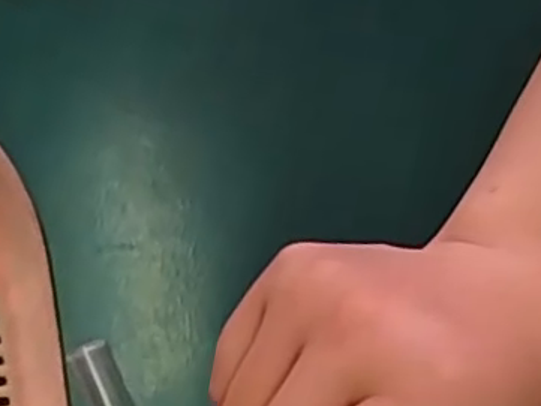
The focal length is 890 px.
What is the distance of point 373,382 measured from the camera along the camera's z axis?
6.46 inches

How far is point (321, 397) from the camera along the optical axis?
17.0 centimetres

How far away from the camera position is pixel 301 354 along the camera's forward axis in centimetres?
17.8

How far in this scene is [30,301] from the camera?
25.2cm

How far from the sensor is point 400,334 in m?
0.170

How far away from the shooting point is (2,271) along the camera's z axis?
0.253 m

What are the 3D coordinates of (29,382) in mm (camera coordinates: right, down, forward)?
(-70, 52, 249)

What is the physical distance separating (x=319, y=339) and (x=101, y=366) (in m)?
0.100

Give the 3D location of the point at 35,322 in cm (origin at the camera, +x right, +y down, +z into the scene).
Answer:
(-6.8, 3.5, 25.1)

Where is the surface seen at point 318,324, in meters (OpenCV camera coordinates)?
(0.010, 0.025, 0.179)

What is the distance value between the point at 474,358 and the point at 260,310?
5.3 centimetres

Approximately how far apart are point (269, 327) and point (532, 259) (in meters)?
0.068

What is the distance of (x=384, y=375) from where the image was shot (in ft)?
0.536

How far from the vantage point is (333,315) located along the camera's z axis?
177mm

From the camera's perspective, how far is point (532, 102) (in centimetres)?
26.0
